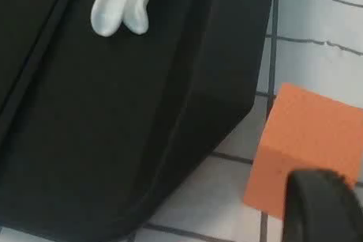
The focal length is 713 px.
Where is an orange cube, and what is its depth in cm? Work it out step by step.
Position in the image: (304, 146)
Edges: (259, 142), (358, 176)
Size in pixels = sqrt((358 - 259)^2 + (176 - 142)^2) = 105 px
True size ≈ 3.2 cm
Depth = focal length * true size / size in pixels = 713 * 3.2 / 105 = 21.7 cm
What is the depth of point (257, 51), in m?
0.274
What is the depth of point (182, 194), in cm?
24.8
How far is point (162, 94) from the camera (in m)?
0.279
